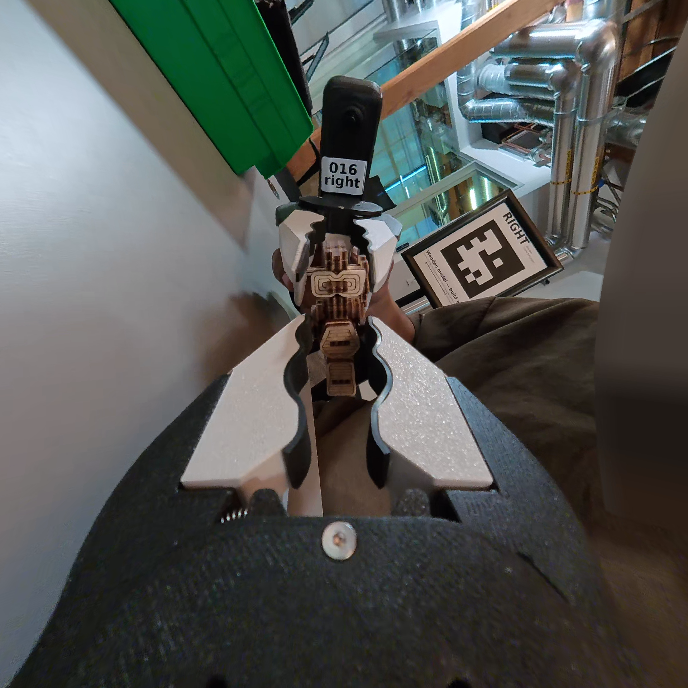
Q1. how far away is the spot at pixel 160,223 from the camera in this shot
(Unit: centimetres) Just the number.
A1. 16.9

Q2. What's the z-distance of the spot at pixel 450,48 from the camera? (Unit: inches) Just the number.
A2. 83.7

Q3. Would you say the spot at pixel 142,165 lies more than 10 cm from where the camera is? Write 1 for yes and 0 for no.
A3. 1

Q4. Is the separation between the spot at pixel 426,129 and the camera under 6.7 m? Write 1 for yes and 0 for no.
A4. 1

